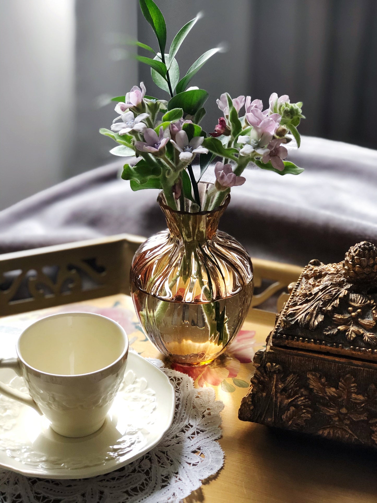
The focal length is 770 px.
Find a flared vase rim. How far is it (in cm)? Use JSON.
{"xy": [190, 213], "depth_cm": 57.6}
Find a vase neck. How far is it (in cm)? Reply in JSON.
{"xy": [192, 222], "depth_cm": 58.7}
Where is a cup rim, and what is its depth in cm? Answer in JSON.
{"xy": [75, 314], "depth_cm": 57.0}
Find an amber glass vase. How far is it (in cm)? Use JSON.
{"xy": [191, 285], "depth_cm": 60.1}
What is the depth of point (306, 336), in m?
0.54
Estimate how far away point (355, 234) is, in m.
0.84
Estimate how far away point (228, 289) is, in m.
0.61
